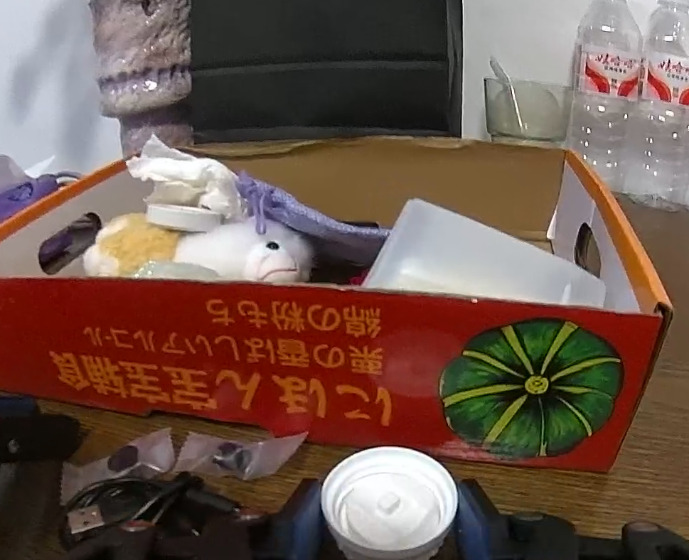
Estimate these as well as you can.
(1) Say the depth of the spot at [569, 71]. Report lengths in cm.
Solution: 47.3
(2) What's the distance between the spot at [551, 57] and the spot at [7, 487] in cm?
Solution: 55.2
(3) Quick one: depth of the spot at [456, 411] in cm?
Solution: 16.7
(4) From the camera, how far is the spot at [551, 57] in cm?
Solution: 47.3
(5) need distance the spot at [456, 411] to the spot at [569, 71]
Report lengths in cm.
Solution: 44.2
